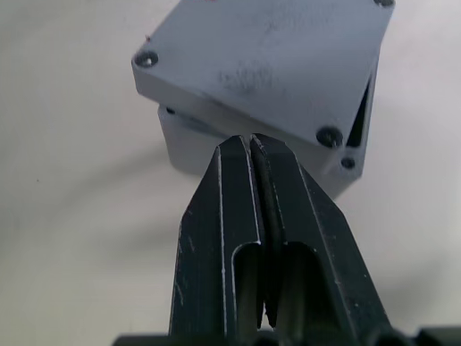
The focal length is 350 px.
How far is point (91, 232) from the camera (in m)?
0.131
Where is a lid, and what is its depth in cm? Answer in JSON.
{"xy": [266, 51], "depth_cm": 11.0}
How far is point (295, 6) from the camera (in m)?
0.122
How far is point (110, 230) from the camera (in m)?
0.132
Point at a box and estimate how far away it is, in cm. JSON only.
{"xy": [338, 153], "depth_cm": 9.4}
